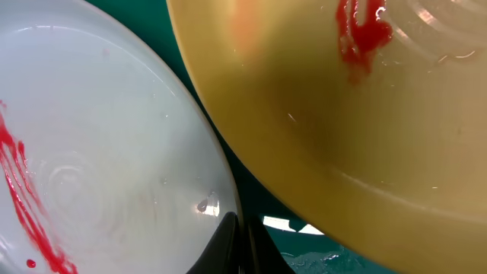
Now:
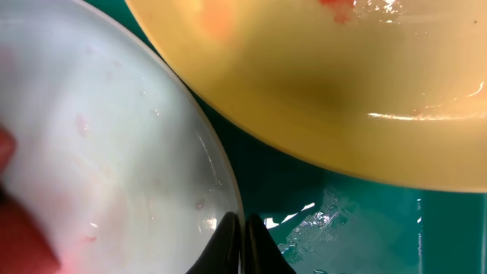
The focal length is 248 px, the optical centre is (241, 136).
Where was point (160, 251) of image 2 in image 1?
[200, 226]
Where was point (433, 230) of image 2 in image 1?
out of view
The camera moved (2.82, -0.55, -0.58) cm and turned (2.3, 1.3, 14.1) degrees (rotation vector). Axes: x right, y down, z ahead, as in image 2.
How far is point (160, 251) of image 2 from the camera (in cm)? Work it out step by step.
Same point in image 1: (200, 226)
Lens distortion: small
Corrected for the turn = (200, 226) rotated by (-2.3, -1.3, -14.1) degrees = (218, 246)
Parallax in x = 218 − 160 = 58 px
Pixels from centre = 218 − 241 = -23 px
Depth = (focal length × move right − pixels from centre × move ahead) ÷ parallax = (248 × 2.82 − (-23) × (-0.58)) ÷ 58 = (699.36 − 13.34) ÷ 58 = 686.02 ÷ 58 = 11.8 cm
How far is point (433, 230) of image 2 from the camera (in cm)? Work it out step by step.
Same point in image 1: out of view, so can't triangulate
Depth ≈ 9.9 cm
